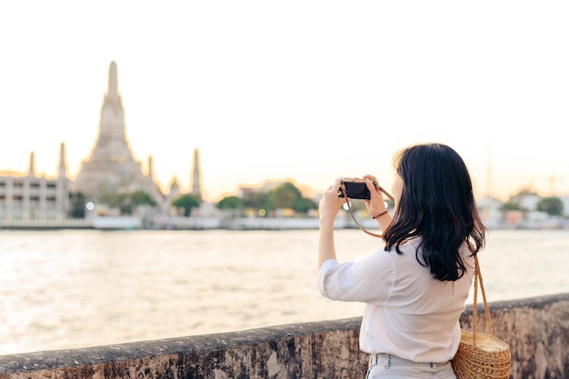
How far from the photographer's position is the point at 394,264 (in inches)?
80.5

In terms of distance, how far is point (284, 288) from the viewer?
47.3m

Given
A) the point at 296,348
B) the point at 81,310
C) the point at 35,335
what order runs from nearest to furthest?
the point at 296,348 → the point at 35,335 → the point at 81,310

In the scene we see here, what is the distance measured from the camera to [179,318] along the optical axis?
3550 centimetres

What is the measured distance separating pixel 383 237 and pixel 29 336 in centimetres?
3266

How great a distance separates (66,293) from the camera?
48.2 metres

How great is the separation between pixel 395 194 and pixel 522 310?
8.67 feet

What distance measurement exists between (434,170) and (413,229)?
0.19 meters

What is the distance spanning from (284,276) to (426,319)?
2098 inches

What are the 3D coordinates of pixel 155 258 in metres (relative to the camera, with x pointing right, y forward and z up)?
(-13.62, 74.75, -7.31)

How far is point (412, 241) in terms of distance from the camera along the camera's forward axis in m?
2.10

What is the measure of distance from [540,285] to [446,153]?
172 feet

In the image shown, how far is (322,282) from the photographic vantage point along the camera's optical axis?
2111 millimetres

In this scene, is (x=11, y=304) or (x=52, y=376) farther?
(x=11, y=304)

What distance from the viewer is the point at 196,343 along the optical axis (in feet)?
10.2

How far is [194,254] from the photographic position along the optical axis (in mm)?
79000

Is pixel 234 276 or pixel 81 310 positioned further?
pixel 234 276

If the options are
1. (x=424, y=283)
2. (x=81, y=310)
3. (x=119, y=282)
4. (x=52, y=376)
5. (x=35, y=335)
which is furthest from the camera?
(x=119, y=282)

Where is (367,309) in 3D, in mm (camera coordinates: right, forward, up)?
(259, 2195, -373)

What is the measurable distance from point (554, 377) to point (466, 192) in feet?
9.65

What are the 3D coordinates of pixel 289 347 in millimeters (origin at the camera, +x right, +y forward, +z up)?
(24, 3377, -756)

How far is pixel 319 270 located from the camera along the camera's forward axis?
84.8 inches
